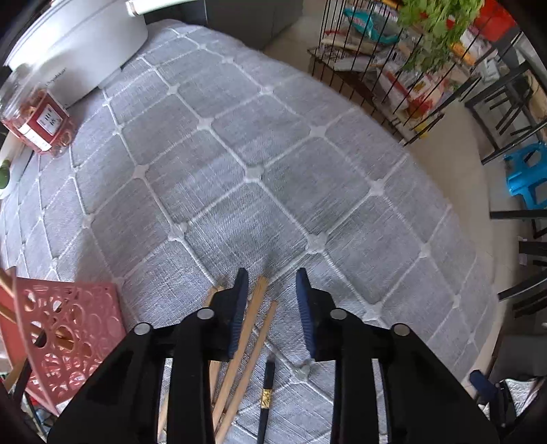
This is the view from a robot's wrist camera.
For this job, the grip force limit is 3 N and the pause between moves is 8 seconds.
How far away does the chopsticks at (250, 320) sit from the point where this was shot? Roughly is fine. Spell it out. one hundred thirty millimetres
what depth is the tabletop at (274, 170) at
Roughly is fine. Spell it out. one hundred fifty-eight millimetres
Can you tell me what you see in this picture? A black gripper is over a table with a grey checked cover, with several thin sticks lying on it, a red basket and a jar at the left, and a wire rack in the background.
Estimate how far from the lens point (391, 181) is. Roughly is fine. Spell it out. one hundred sixty-one millimetres
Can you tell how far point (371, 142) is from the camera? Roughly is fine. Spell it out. one hundred seventy millimetres
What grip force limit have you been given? The grip force limit is 3 N.
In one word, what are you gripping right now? Nothing
